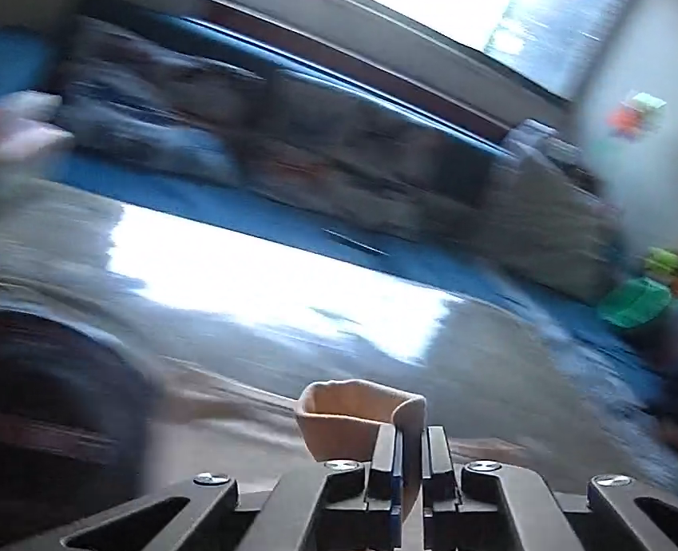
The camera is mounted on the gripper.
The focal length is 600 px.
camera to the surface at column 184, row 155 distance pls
By my estimate, the surface at column 184, row 155 is 162.1 centimetres from the camera.

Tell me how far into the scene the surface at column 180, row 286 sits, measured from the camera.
From the viewpoint of this photo, the surface at column 180, row 286 is 52.3 centimetres away.

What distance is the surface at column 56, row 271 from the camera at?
The distance from the camera to the surface at column 56, row 271 is 45.6 centimetres.

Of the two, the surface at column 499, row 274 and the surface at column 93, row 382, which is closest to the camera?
In this photo, of the surface at column 499, row 274 and the surface at column 93, row 382, the one closer to the camera is the surface at column 93, row 382.

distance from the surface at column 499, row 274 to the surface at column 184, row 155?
The Euclidean distance from the surface at column 499, row 274 to the surface at column 184, row 155 measures 115.1 centimetres.

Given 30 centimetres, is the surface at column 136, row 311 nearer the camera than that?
no

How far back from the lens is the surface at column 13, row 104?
The estimated depth of the surface at column 13, row 104 from the camera is 48.3 centimetres.

